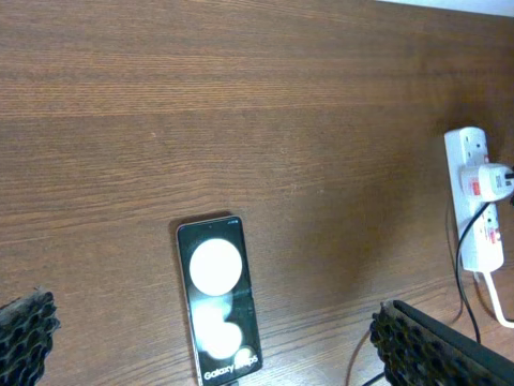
Input: Please report the distance between the fingertips and the phone @ x=213, y=257. [inches]
Output: Straight-line range from the fingertips to the phone @ x=213, y=257: 10.2 in.
